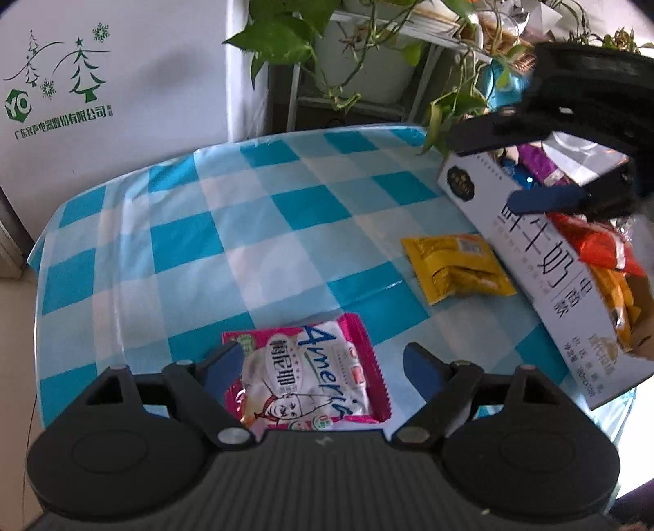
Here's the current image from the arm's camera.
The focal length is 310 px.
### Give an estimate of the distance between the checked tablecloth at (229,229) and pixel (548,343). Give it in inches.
about 11.3 inches

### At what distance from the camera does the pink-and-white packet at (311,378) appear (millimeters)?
about 139 millimeters

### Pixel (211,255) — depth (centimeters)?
about 21.6 centimeters

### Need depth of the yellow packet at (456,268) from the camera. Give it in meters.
about 0.213 meters

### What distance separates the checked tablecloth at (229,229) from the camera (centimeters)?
about 23.7 centimeters

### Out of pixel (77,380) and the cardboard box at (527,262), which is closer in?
pixel (77,380)

